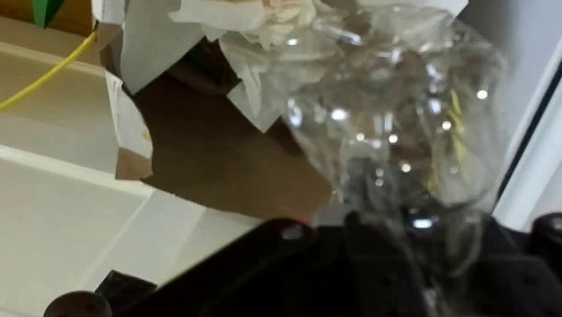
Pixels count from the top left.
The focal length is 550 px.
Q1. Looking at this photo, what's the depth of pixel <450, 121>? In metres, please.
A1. approximately 0.139 metres

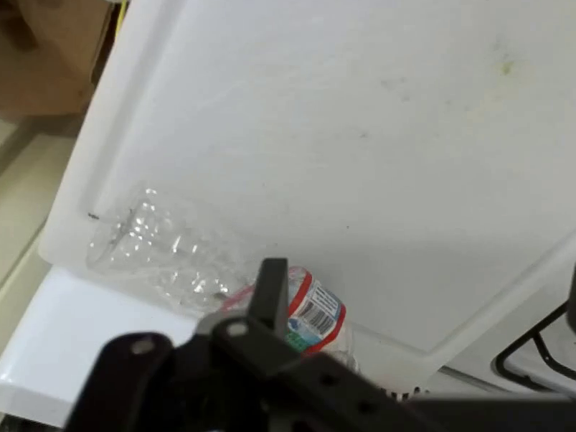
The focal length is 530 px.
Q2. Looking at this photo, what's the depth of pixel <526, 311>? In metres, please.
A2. approximately 0.400 metres

